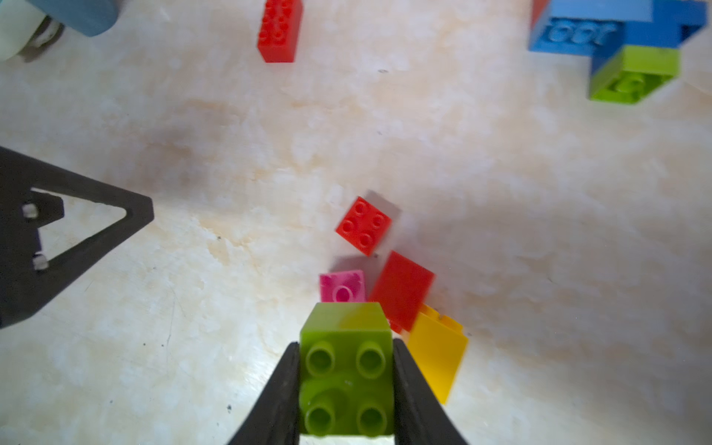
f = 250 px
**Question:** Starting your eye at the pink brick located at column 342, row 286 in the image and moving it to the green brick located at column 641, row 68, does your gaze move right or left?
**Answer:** right

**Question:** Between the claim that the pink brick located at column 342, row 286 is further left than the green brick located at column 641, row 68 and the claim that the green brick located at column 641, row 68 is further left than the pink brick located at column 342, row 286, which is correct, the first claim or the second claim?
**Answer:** the first claim

